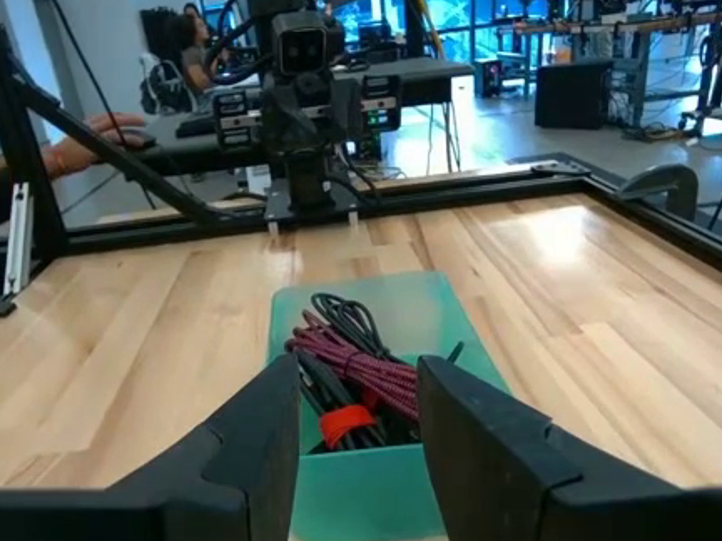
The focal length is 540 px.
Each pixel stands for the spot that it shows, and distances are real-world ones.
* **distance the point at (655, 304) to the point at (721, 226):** 2.67m
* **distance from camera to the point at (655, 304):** 0.46m
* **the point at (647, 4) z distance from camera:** 4.43m
